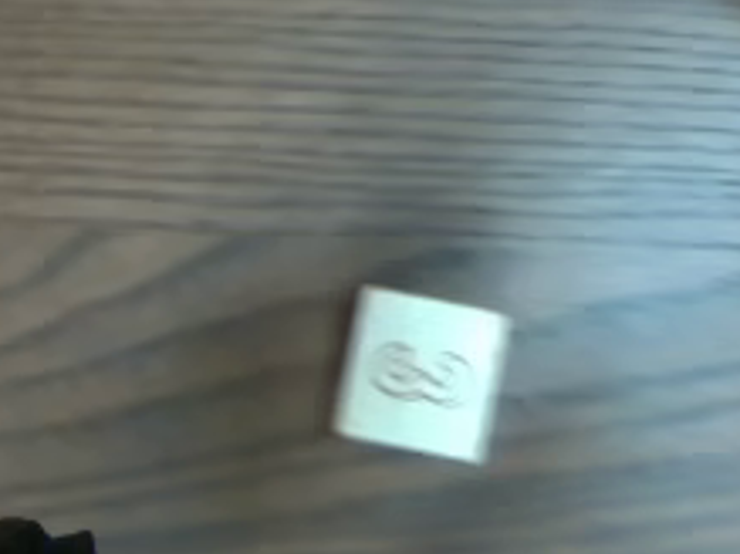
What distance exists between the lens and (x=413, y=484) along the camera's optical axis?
0.25 meters

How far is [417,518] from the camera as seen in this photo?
25.2cm

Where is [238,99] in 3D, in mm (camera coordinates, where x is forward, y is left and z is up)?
(259, 30, 42)

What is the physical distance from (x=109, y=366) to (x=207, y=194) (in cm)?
4.5

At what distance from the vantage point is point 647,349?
0.813 ft

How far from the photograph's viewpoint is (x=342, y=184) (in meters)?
0.26

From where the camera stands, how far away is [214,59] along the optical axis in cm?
26.0

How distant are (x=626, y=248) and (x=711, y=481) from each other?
56 millimetres

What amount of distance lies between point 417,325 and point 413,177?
4.4 cm

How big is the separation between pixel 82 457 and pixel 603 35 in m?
0.15

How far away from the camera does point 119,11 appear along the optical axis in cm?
26.3

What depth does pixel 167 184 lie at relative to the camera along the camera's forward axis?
26.0cm

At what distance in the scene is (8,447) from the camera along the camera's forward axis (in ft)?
0.86

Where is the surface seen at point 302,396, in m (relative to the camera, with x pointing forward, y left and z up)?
(0.255, 0.015, -0.027)

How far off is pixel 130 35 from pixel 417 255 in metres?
0.09

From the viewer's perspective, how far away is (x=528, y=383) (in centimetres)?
25.0

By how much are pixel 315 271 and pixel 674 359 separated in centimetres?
8.4

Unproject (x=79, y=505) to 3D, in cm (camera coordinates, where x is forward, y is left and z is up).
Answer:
(25.9, 6.5, -5.1)
